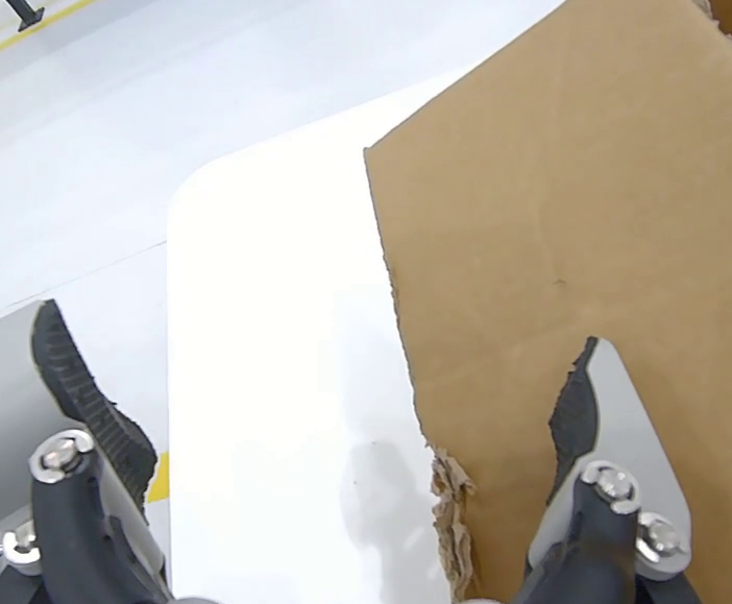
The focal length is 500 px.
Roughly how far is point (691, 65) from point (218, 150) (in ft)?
4.875

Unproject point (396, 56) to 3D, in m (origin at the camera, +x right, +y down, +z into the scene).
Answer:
(0.089, -0.715, 1.480)

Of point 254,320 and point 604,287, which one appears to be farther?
point 254,320

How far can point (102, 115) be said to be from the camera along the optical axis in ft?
5.643

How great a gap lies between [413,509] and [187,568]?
4.94 inches

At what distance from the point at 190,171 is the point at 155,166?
5.67 inches

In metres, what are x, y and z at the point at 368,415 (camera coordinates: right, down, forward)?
(0.001, 0.063, 0.275)

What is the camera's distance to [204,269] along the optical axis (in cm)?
35.2

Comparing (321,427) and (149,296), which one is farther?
(149,296)

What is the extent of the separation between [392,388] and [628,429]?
0.188 metres

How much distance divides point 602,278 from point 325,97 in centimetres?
146.5

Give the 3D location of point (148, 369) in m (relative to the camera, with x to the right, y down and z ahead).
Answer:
(-0.519, 0.162, 1.153)

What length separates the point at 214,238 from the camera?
1.191 ft

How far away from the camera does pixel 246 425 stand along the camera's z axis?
28.8cm

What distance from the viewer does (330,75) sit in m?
1.514

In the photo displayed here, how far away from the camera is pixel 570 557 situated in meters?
0.073

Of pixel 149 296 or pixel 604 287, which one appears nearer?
pixel 604 287

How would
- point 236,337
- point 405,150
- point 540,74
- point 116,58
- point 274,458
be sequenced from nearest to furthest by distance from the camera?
point 540,74, point 405,150, point 274,458, point 236,337, point 116,58

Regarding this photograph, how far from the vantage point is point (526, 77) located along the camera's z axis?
0.173 meters

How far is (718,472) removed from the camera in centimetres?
10.9

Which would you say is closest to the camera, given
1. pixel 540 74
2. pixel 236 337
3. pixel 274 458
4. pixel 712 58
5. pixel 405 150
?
pixel 712 58

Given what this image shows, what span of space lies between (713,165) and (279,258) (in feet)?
0.851

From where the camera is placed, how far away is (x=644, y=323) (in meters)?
0.128
